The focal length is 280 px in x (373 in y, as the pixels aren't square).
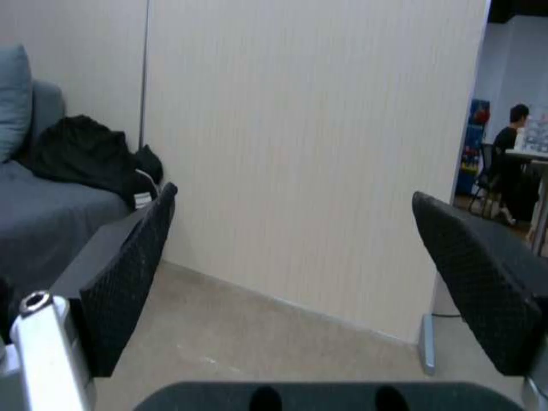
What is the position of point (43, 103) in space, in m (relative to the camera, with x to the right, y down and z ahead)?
(-1.057, -0.354, 1.258)

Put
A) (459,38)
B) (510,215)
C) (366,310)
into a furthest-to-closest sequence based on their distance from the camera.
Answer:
(510,215), (366,310), (459,38)

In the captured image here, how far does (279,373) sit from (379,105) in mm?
783

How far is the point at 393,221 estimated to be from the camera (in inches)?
42.30

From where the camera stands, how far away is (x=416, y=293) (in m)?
1.080

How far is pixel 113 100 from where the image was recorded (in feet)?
4.238

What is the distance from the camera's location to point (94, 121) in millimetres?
1282

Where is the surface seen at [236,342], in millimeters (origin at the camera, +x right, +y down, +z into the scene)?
(-130, 343, 944)

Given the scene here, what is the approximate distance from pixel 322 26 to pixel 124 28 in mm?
874

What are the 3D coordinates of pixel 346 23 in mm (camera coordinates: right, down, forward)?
(263, -507, 1030)

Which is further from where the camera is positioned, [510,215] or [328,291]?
[510,215]

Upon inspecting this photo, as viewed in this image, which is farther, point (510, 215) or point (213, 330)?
point (510, 215)

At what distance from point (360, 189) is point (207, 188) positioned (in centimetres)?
64.9

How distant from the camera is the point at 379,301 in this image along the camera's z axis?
111.8 cm

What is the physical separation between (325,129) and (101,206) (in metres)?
0.833

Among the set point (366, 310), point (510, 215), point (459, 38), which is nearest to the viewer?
point (459, 38)

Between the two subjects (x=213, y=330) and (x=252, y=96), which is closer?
(x=213, y=330)

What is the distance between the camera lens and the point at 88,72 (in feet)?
4.279

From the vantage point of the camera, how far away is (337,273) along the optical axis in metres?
1.148

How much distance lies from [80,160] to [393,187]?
4.034ft

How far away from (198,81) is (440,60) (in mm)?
935

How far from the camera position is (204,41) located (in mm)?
1163

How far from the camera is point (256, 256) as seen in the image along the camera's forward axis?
122.6 centimetres
